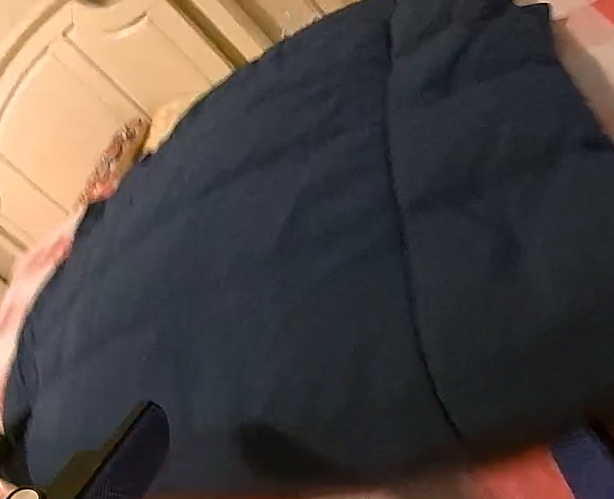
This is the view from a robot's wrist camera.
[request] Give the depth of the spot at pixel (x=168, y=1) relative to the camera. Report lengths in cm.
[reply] 110.7 centimetres, roughly.
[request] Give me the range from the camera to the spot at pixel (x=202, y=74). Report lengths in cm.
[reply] 127.4 centimetres, roughly.
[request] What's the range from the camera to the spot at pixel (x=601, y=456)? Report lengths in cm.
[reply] Roughly 7.3 centimetres.
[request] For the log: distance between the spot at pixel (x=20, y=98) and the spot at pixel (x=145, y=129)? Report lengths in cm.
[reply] About 61.9 centimetres, straight-line.
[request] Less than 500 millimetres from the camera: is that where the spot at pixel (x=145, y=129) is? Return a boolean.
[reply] false
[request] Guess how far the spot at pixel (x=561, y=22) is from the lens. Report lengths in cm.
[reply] It's roughly 21.7 centimetres from the lens.
